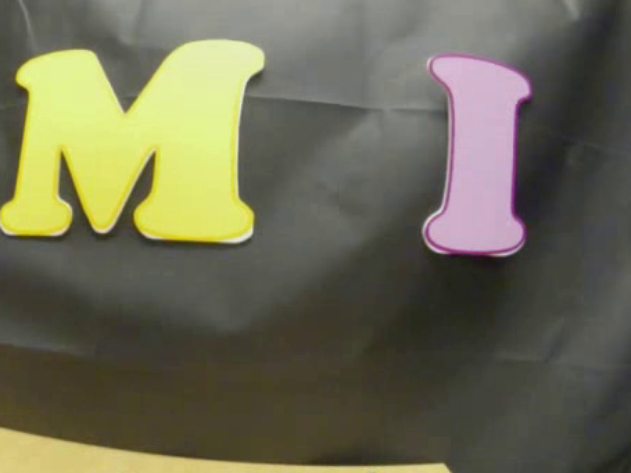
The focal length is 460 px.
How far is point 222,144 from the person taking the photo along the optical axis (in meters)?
0.541

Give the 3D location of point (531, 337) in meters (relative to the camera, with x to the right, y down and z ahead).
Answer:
(0.327, 0.155, 0.591)

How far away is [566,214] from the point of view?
58.9cm

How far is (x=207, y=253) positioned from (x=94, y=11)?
477 mm

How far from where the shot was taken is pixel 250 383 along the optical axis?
21.88 inches

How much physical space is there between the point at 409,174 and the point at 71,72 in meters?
0.494

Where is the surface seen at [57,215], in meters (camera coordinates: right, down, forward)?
(-0.336, -0.042, 0.518)

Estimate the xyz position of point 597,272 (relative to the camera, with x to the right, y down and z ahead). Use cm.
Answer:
(44.8, 4.3, 60.1)

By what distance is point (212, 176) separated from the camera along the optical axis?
0.537 meters

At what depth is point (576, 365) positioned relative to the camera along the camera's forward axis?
0.603 m

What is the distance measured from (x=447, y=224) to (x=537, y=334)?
24.4 centimetres

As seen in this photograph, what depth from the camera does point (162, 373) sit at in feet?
1.773

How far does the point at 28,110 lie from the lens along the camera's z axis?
523mm

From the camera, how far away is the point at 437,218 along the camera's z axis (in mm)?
551

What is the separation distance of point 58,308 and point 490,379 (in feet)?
2.046

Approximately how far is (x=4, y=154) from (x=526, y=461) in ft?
3.247

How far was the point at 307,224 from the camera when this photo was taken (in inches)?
21.48

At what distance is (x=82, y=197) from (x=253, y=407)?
1.304 ft
